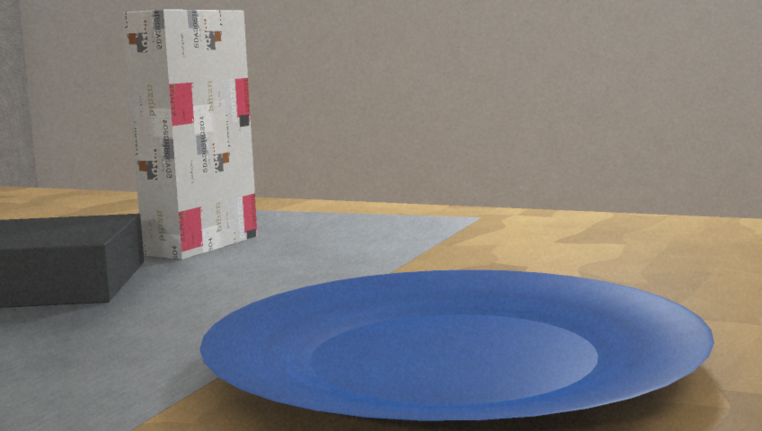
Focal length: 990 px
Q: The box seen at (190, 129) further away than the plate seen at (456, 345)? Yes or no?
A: yes
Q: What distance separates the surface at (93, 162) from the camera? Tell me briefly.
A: 4.677 m or so.
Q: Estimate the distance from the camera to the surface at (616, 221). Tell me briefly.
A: Maybe 0.815 m.
